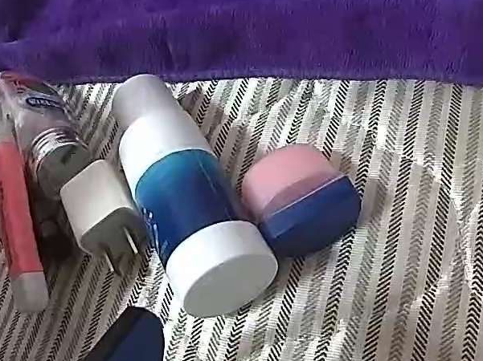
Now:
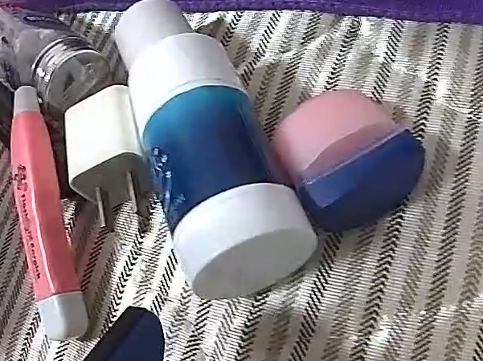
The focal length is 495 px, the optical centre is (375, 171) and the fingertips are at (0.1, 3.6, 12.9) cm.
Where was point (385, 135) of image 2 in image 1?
[329, 179]
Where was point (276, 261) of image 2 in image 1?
[247, 280]
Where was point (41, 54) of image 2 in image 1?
[35, 139]
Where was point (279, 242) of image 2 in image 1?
[247, 264]
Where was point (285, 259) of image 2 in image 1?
[256, 279]
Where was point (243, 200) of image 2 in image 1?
[217, 234]
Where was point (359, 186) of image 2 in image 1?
[311, 218]
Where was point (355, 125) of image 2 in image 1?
[305, 172]
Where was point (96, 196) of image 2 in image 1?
[100, 251]
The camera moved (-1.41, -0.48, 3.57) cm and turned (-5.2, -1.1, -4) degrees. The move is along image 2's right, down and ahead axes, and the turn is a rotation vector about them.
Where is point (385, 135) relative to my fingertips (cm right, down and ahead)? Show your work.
Match in image 1: (329, 179)
Lens distortion: small
With the camera's turn undone = (329, 179) rotated by (5.2, 1.1, 4) degrees = (340, 131)
Shift in x = 340 - 385 = -45 px
Pixels from centre = 340 - 375 = -35 px
Depth = (focal length · move right - pixels from centre · move ahead) / shift = (495 · (-1.41) - (-35) · 3.57) / (-45) = (-697.95 - (-124.95)) / (-45) = -573 / (-45) = 12.7 cm
Right of the camera = (x - centre x) · depth / focal length = (385 - 375) · 12.7 / 495 = 0.3 cm
Down from the camera = (y - centre y) · depth / focal length = (135 - 171) · 12.7 / 495 = -0.9 cm
Offset = (right, down, depth) - fingertips = (0.3, -0.9, 12.7) - (0.1, 3.6, 12.9) = (0.2, -4.5, -0.2) cm
Would the fingertips close on that exact spot? no
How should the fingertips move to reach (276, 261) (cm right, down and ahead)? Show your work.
Match in image 1: (247, 280)
Lens distortion: small
With the camera's turn undone = (247, 280) rotated by (5.2, 1.1, 4) degrees = (253, 225)
Shift in y = 225 - 261 = -36 px
Pixels from centre = 225 - 171 = 54 px
Depth = (focal length · move down - pixels from centre · move ahead) / shift = (495 · (-0.48) - 54 · 3.57) / (-36) = (-237.6 - 192.78) / (-36) = -430.38 / (-36) = 12.0 cm
Right of the camera = (x - centre x) · depth / focal length = (276 - 375) · 12.0 / 495 = -2.4 cm
Down from the camera = (y - centre y) · depth / focal length = (261 - 171) · 12.0 / 495 = 2.2 cm
Offset = (right, down, depth) - fingertips = (-2.4, 2.2, 12.0) - (0.1, 3.6, 12.9) = (-2.5, -1.4, -0.9) cm
Would the fingertips close on that exact spot? maybe
